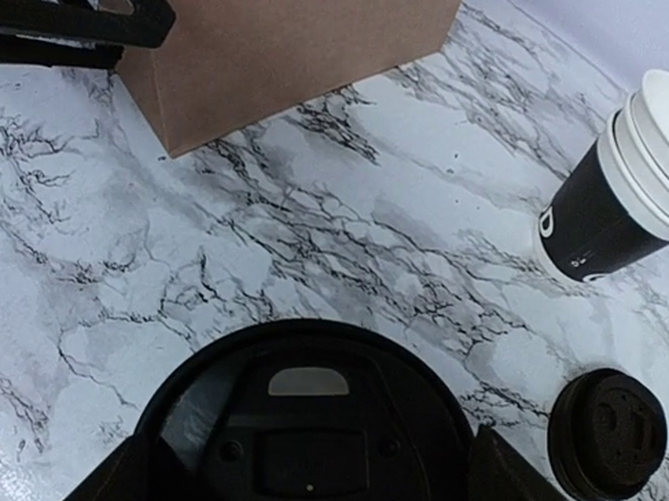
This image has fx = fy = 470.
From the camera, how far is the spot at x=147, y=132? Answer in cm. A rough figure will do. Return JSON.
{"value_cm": 30}
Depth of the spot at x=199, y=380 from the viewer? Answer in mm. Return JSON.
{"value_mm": 102}
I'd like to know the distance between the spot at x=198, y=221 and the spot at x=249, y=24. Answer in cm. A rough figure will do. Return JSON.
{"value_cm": 12}
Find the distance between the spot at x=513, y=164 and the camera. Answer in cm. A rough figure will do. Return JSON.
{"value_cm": 35}
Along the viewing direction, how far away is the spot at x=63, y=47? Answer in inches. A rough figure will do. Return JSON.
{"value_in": 8}
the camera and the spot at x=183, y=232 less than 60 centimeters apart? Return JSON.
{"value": true}
